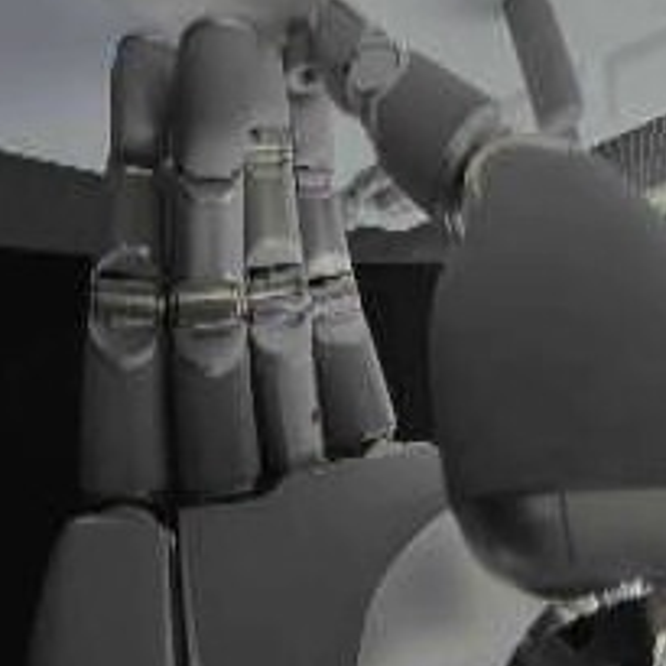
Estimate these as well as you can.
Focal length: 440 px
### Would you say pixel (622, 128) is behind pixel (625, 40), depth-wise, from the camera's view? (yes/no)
yes

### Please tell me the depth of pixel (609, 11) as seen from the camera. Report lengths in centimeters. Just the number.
13.6

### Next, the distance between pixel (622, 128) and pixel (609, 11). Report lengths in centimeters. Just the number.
18.9

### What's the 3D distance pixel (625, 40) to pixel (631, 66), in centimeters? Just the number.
1.8

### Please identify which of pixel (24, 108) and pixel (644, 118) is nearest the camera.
pixel (24, 108)

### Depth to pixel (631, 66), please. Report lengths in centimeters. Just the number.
17.1

